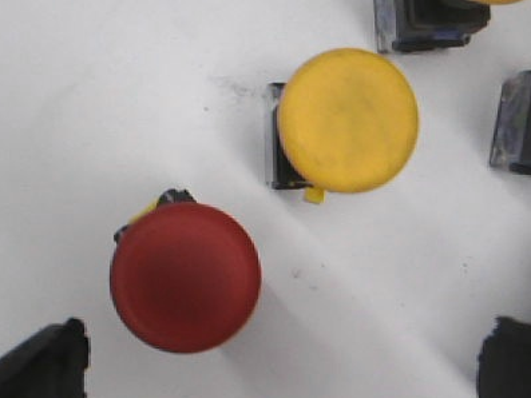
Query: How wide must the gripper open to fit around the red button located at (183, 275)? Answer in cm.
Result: The real-world width of the red button located at (183, 275) is close to 3.8 cm.
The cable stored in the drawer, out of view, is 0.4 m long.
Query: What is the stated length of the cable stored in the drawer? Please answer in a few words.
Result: 0.4 m
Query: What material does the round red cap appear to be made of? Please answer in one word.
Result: Plastic
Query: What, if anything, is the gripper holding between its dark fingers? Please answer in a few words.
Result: Nothing
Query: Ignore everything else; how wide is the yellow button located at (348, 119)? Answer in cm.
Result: The breadth of the yellow button located at (348, 119) is about 3.7 cm.
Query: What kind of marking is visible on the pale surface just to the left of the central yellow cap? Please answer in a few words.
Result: Faint dark smudges
